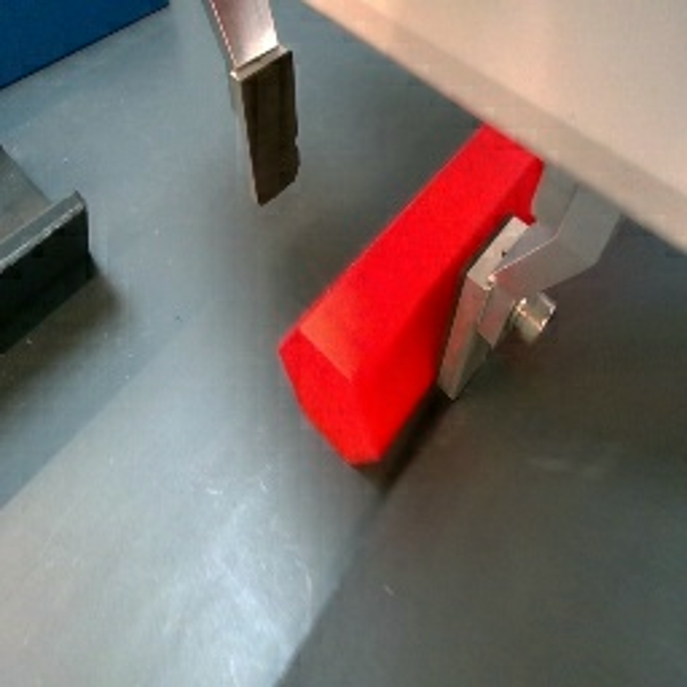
> Of point (326, 589) and point (106, 269), which lies nearer to the camera?
point (326, 589)
> So how far away from us is point (202, 406) in this picture?
144 millimetres
> How far off is point (492, 326) from whoever took this picture?
114 millimetres
> Camera distance of point (468, 575)?
89 millimetres
> how far away is point (218, 205) from the camera in this shot
191 millimetres
